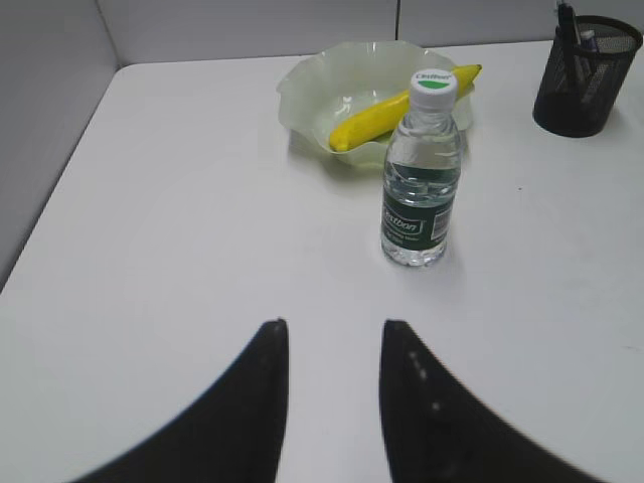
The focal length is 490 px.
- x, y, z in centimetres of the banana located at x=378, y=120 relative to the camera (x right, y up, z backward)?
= 6.1, 11.0, -53.7
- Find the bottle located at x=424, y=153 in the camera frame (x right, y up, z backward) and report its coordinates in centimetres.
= 7.2, 4.8, -35.0
